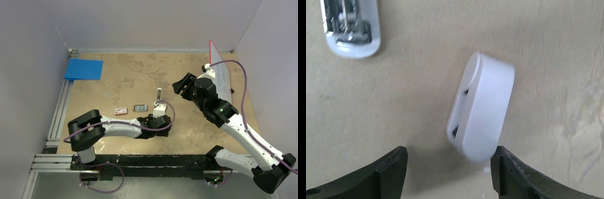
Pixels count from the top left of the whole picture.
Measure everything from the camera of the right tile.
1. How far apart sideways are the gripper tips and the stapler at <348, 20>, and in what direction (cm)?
5.1 cm to the left
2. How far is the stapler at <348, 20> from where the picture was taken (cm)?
Approx. 11.0 cm
